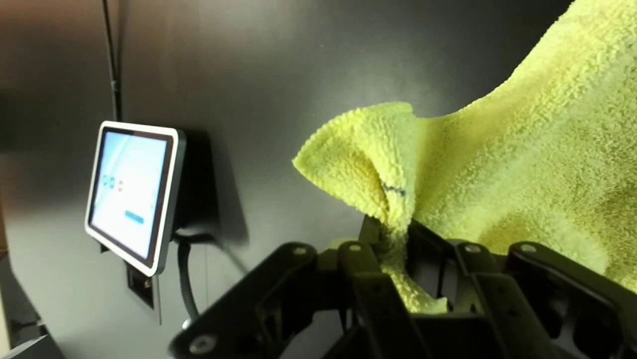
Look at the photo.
depth of the stand near <131, 194>
Use centimeters. No need to be exact. The camera is 54 centimeters from the stand near <131, 194>.
i need the depth for the spot at pixel <597, 222>
Use centimeters. No need to be exact. Roughly 17 centimeters from the viewpoint.
What distance is the spot at pixel <319, 158> from the camera at (centimeters)? No need to be exact. It's roughly 16 centimeters from the lens.
Estimate the distance between the camera and the spot at pixel <19, 332>. Use centimeters. No need to be exact. Roughly 270 centimeters from the viewpoint.
What's the z-distance of the spot at pixel <423, 82> from the camera (centimeters)? No need to be exact. 27 centimeters.
Need depth of the spot at pixel <85, 285> from the camera. Use centimeters. No need to be exact. The camera is 99 centimeters from the spot at pixel <85, 285>.
Report the depth value at the spot at pixel <373, 60>. Use centimeters. No need to be exact. I'd say 29 centimeters.
